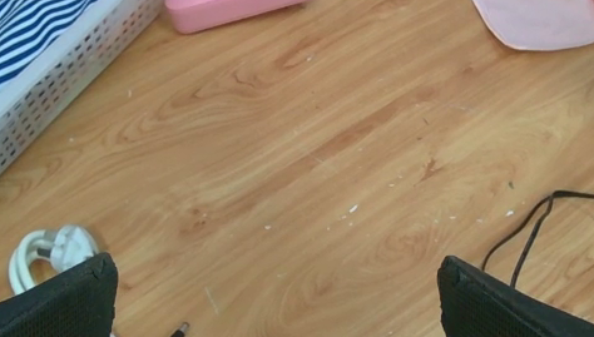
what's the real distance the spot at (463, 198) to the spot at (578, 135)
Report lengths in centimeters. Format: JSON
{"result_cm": 12.4}
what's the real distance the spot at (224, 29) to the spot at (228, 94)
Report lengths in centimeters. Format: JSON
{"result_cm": 7.3}
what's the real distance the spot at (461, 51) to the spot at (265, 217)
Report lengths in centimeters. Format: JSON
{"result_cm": 24.4}
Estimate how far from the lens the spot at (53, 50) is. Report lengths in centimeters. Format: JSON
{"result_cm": 36.4}
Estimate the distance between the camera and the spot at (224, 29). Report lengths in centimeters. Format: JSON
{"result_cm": 51.0}
